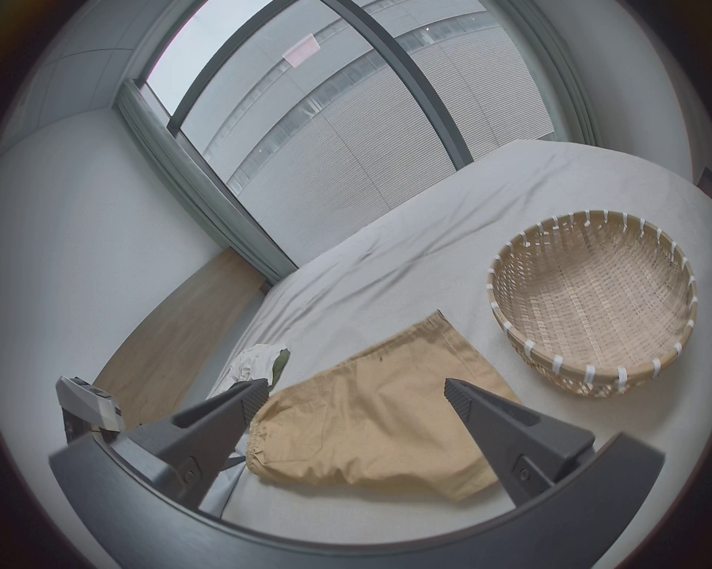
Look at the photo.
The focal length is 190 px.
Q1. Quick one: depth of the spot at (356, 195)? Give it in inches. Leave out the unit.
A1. 45.8

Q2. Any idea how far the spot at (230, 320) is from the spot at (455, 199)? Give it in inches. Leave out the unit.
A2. 53.1

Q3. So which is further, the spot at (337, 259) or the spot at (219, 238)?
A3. spot at (219, 238)

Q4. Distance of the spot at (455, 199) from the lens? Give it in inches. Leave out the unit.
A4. 25.0

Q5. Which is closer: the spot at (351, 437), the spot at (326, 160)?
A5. spot at (351, 437)

